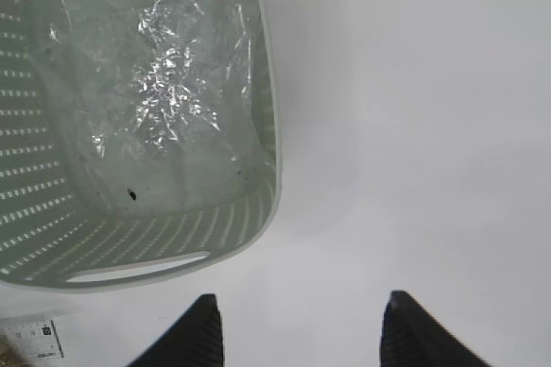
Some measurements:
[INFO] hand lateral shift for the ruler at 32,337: 6.8 inches to the left
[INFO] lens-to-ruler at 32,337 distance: 12.1 inches
